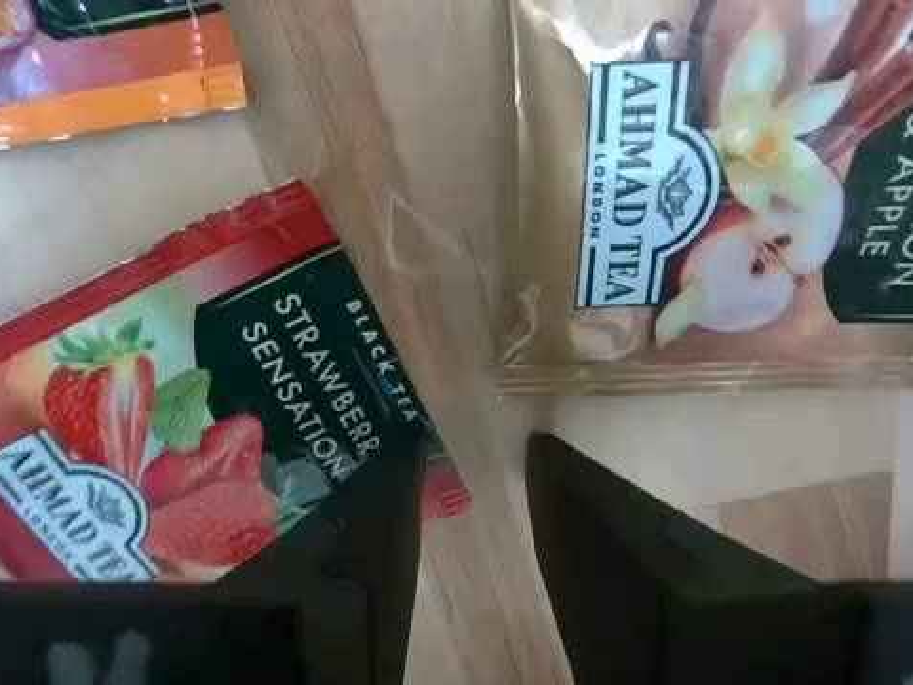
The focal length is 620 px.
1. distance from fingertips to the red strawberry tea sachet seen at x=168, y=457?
roughly 5.1 cm
